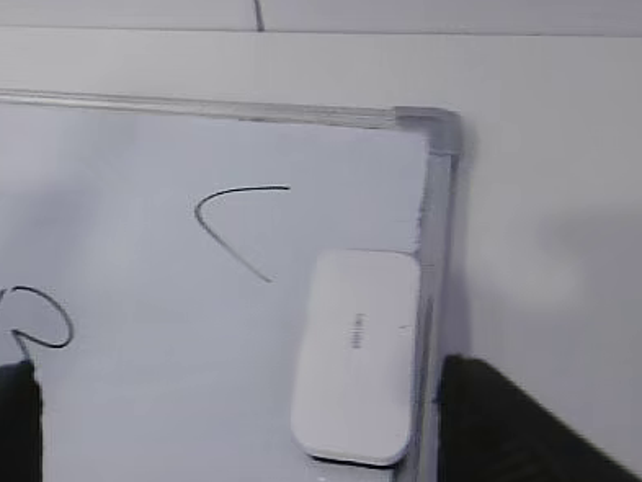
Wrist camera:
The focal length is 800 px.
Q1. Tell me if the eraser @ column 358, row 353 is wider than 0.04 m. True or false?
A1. True

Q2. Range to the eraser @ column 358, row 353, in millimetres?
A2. 431 mm

